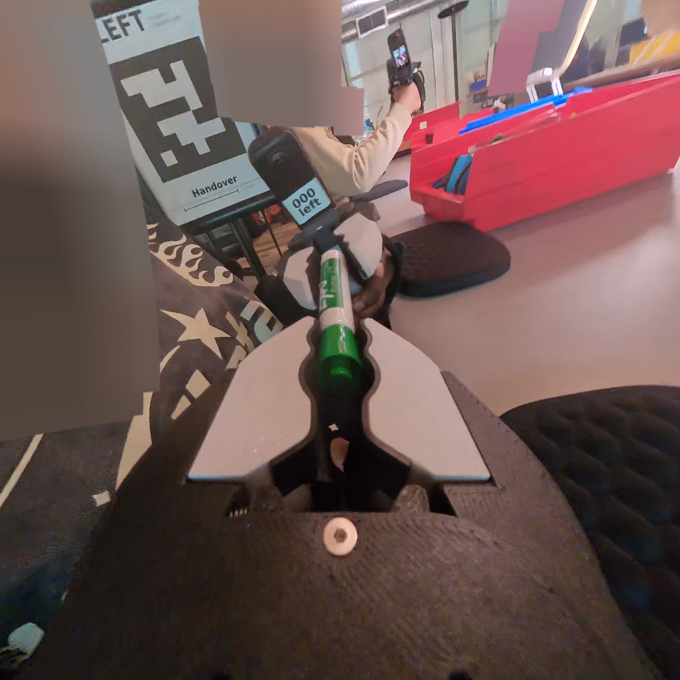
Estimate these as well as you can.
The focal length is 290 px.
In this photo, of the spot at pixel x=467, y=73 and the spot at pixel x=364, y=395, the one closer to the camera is the spot at pixel x=364, y=395.
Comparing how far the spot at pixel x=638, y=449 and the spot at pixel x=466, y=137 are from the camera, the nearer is the spot at pixel x=638, y=449.
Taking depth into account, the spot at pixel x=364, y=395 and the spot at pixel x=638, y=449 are 4.6 inches apart.
